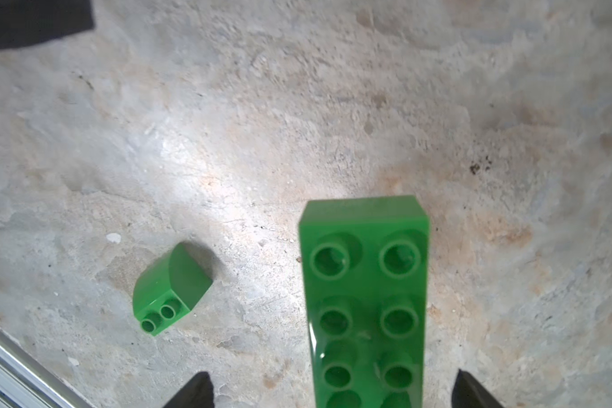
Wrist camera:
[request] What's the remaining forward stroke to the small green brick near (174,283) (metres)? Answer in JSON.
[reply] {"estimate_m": 0.071}
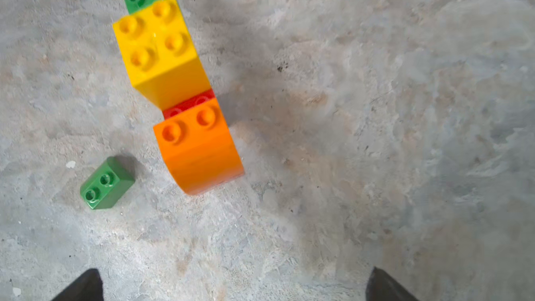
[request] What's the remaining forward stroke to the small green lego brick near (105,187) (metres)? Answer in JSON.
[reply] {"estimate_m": 0.116}
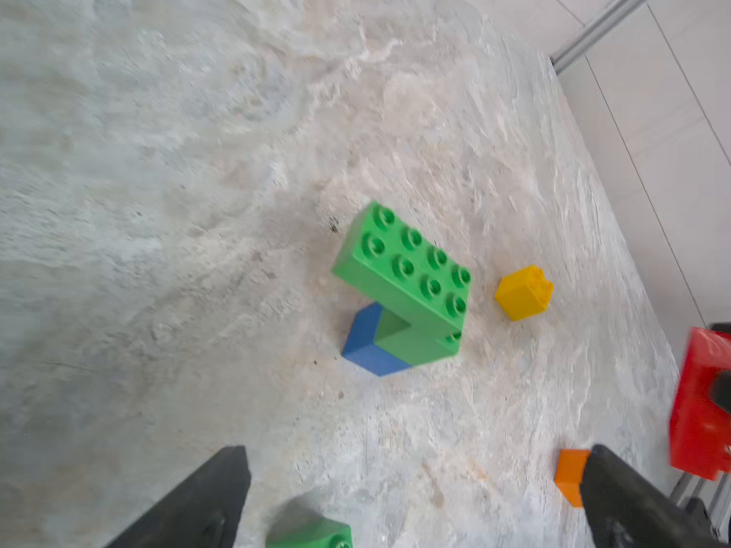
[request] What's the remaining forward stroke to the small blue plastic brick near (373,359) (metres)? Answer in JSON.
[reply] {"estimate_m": 0.101}
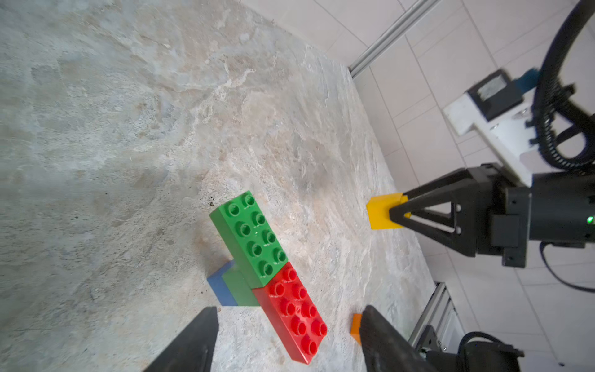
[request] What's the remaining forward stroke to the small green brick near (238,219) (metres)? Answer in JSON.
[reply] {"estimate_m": 0.063}
